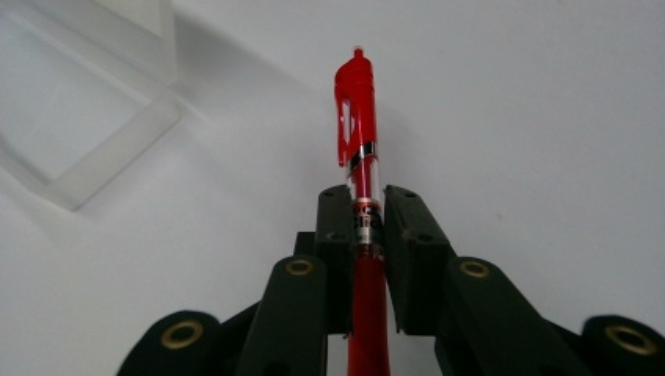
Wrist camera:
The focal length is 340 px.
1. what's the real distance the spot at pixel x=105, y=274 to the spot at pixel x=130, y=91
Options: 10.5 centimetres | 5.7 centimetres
10.5 centimetres
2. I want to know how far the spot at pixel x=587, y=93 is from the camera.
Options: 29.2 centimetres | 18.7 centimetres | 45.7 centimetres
18.7 centimetres
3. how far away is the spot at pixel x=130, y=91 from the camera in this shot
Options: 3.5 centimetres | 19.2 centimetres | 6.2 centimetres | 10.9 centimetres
19.2 centimetres
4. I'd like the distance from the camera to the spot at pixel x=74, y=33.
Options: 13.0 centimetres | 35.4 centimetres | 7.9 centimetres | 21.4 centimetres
21.4 centimetres
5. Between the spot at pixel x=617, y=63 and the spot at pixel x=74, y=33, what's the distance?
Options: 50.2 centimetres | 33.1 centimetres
33.1 centimetres
